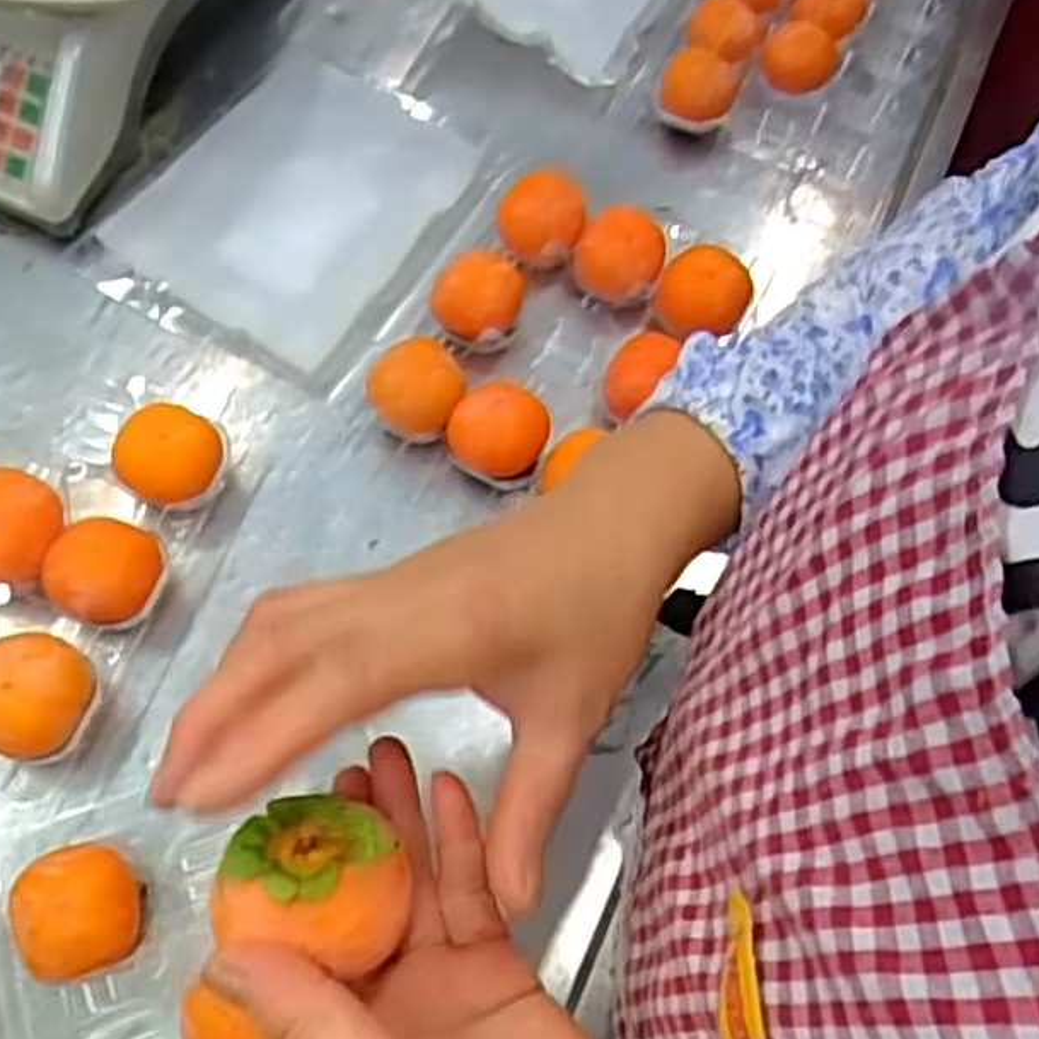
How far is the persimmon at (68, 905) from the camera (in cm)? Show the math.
Edges: (75, 843), (74, 984)
Actual size ≈ 6.1 cm
Apparent size = √((75 − 74)² + (984 − 843)²) = 141 px
Focal length ≈ 1080 px
Depth = focal length × actual size / apparent size = 1080 × 6.1 / 141 = 46.7 cm
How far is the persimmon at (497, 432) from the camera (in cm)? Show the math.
Edges: (445, 433), (550, 433)
Actual size ≈ 5.6 cm
Apparent size = 550 − 445 = 105 px
Depth = focal length × actual size / apparent size = 1080 × 5.6 / 105 = 57.6 cm
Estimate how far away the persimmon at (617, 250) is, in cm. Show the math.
Edges: (617, 205), (617, 308)
Actual size ≈ 6.2 cm
Apparent size = 308 − 205 = 103 px
Depth = focal length × actual size / apparent size = 1080 × 6.2 / 103 = 65.0 cm
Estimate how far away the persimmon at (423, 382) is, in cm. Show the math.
Edges: (416, 334), (416, 444)
Actual size ≈ 6.0 cm
Apparent size = 444 − 334 = 110 px
Depth = focal length × actual size / apparent size = 1080 × 6.0 / 110 = 58.9 cm
